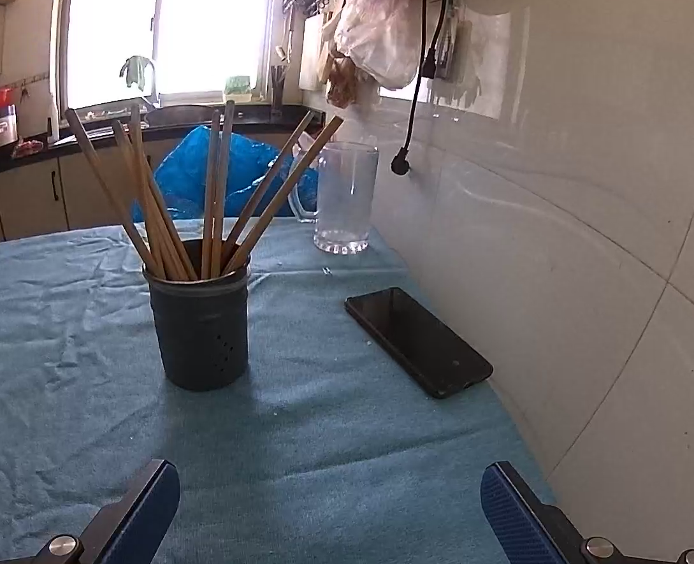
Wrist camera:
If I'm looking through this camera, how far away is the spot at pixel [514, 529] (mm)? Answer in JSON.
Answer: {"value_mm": 78}
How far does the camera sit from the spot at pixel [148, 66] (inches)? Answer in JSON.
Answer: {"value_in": 58.6}
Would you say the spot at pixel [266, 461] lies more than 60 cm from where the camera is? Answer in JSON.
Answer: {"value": false}
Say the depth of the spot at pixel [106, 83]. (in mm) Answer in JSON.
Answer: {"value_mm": 1639}
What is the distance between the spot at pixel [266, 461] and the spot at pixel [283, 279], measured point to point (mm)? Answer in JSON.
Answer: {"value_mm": 258}
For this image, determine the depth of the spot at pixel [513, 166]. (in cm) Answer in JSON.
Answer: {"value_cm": 47.1}
